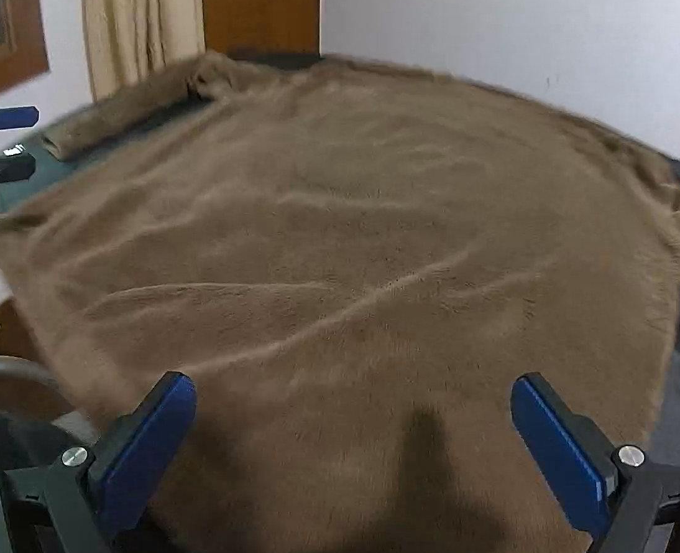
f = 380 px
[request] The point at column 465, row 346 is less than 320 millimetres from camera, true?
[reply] yes
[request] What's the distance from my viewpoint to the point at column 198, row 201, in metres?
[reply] 0.245 metres
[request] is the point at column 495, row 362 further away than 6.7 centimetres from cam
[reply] yes
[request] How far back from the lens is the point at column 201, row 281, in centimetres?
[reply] 18.9 centimetres
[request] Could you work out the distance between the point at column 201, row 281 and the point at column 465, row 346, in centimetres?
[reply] 13.4 centimetres
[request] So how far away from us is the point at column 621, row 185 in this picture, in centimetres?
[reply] 28.4 centimetres
